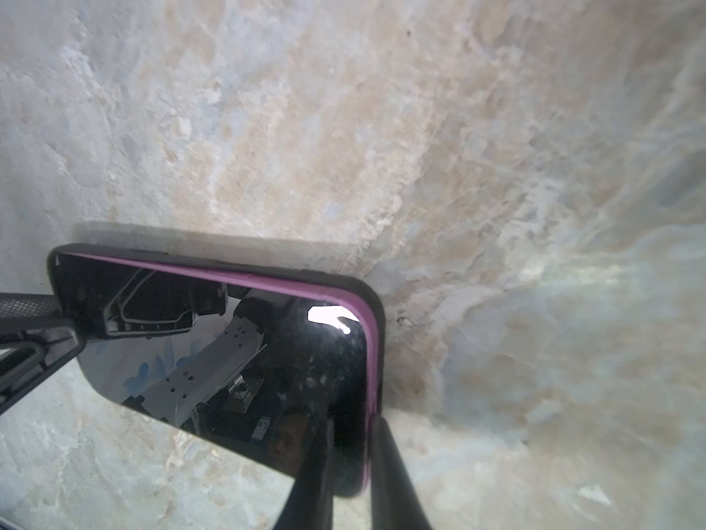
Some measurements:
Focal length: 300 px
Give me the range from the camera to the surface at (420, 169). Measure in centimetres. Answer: Somewhere near 8 cm.
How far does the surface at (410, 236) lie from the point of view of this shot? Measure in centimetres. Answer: 9 cm or so.
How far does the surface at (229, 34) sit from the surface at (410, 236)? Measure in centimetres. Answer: ~8 cm
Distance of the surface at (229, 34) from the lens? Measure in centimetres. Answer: Close to 9 cm.
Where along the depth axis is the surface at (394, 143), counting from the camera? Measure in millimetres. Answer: Estimated at 83 mm.
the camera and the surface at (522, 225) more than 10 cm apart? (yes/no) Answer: No
